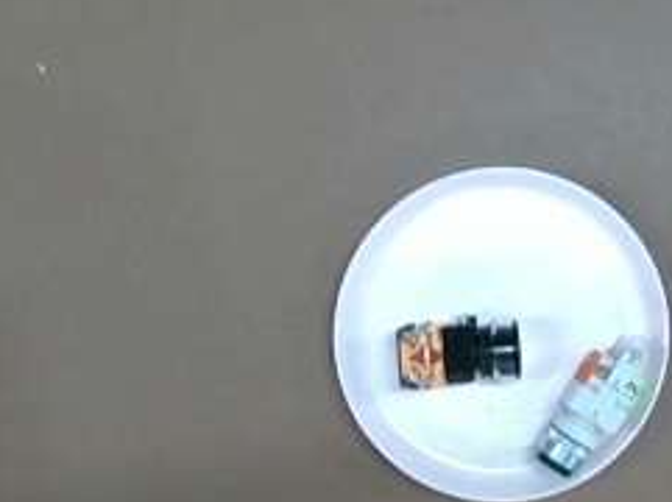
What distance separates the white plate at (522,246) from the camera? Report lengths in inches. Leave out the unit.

23.8

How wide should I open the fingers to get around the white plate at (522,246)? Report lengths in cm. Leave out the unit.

18.4

